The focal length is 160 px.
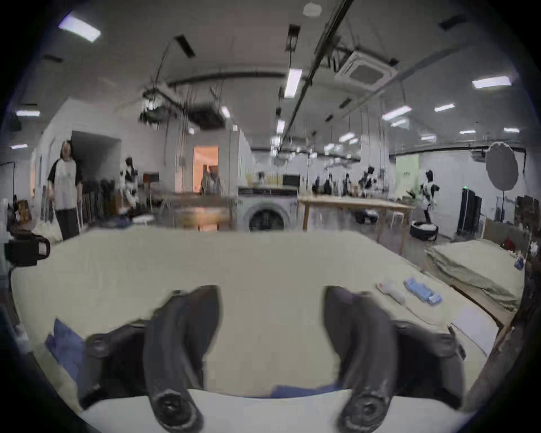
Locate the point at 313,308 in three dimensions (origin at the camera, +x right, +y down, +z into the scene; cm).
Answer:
(11.5, 24.7, 37.6)

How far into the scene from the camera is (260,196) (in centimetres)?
149.1

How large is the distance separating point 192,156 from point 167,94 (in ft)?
10.39

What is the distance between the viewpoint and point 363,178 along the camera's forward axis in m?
3.94

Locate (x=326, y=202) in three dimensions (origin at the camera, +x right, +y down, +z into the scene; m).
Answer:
(0.555, -0.143, 1.534)

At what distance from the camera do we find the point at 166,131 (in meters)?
4.84

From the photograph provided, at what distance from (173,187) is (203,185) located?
4690 mm

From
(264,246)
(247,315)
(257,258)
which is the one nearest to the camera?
(247,315)

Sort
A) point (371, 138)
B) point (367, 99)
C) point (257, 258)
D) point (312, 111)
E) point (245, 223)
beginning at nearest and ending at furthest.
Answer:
1. point (257, 258)
2. point (245, 223)
3. point (367, 99)
4. point (371, 138)
5. point (312, 111)

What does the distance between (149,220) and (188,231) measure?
1.18m

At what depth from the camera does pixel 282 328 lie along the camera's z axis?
31.4cm

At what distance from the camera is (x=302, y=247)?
2.574 feet

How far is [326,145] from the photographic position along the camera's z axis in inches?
316.19

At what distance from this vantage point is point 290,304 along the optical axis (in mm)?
397

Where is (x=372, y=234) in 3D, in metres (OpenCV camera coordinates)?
(2.162, 0.390, 2.951)

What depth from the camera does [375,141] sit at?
17.092 ft

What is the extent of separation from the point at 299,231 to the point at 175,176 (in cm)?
590.5

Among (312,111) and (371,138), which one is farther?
(312,111)

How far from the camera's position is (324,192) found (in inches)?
301.38

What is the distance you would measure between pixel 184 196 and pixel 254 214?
0.85 metres

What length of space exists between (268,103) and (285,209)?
8.07 metres

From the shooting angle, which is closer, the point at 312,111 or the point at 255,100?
the point at 255,100
